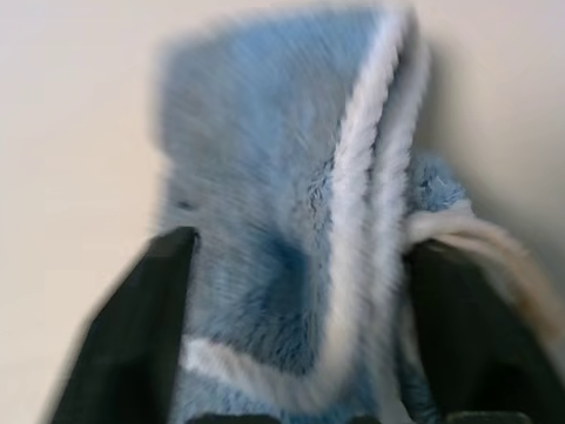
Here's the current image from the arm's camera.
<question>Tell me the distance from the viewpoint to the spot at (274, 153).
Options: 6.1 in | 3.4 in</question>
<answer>6.1 in</answer>
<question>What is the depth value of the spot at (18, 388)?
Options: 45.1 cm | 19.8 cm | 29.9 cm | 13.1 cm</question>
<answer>19.8 cm</answer>
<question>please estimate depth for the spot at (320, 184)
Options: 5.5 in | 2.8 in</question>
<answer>5.5 in</answer>
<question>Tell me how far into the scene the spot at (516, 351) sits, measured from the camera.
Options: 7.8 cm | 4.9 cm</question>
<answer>7.8 cm</answer>
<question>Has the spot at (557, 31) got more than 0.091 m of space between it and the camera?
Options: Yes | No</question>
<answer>Yes</answer>
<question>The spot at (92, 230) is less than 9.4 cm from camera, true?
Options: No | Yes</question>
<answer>No</answer>
